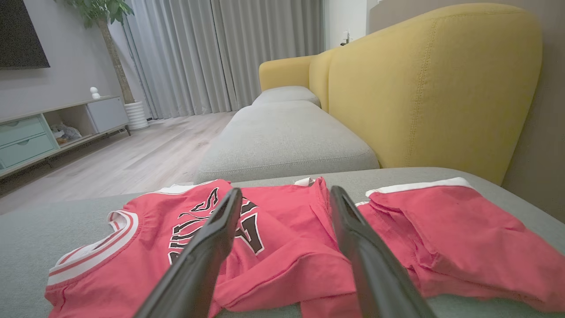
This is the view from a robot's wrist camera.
**What's the z-distance of the yellow backrest at 423,88 from the camera? Give it in meters. Number only.**
0.49

**Next, the distance between pixel 146,88 and the yellow backrest at 423,88. Give it in meters. Number only.**
4.11

**Need depth of pixel 339,54 from the camera. Give it in meters. Number only.**
1.21

